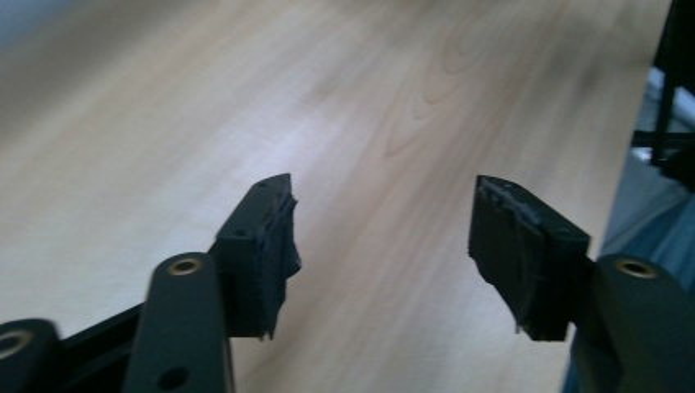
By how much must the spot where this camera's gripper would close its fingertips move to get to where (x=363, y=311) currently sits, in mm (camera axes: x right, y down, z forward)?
(-3, 48, 43)

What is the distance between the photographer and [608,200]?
0.684 ft

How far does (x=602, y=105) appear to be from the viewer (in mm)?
239

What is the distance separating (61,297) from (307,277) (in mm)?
93

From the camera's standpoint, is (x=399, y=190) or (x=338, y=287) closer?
(x=338, y=287)

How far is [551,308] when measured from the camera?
0.235ft

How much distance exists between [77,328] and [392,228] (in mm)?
133

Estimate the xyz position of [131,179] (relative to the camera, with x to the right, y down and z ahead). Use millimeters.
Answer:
(-94, -8, 154)

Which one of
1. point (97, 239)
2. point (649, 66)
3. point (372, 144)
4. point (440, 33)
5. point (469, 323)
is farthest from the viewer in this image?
point (649, 66)

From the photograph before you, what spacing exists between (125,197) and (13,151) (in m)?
0.05

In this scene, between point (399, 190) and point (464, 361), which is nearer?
point (464, 361)

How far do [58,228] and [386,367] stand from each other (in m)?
0.14

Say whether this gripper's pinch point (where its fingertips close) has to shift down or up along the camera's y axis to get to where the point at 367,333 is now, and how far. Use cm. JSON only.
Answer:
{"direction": "down", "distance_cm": 5.7}

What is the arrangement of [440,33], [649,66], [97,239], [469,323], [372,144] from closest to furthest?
[97,239], [469,323], [372,144], [440,33], [649,66]

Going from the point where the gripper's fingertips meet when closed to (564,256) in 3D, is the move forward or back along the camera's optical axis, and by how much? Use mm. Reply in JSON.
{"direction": "back", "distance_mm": 44}

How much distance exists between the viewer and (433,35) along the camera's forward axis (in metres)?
0.23

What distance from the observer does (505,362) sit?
0.527ft

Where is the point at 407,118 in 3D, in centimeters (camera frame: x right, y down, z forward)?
(3.3, -4.3, 19.8)

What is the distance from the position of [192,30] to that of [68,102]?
0.07 m

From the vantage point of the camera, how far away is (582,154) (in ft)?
0.71

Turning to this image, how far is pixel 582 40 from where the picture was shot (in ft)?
0.85

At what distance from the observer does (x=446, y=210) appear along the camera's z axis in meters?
0.18

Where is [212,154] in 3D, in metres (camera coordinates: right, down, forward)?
(-0.063, -0.020, 0.166)

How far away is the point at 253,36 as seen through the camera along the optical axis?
196 mm

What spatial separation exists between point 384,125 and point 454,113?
0.05 metres

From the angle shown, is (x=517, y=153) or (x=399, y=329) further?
(x=517, y=153)

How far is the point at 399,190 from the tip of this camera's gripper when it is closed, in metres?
0.07
